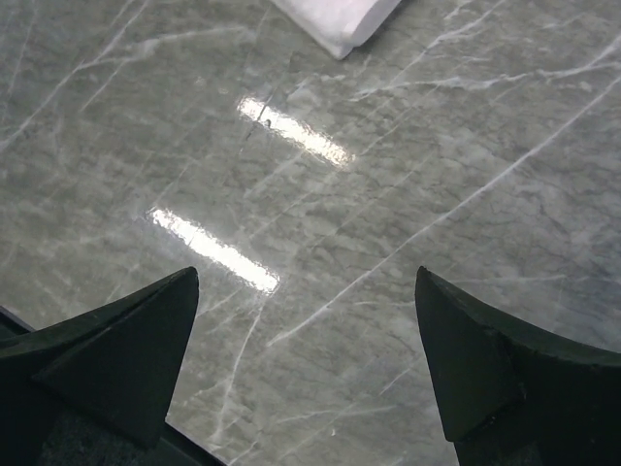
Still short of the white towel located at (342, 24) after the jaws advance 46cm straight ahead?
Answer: nope
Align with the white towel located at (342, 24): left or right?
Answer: Right, judging by the image.
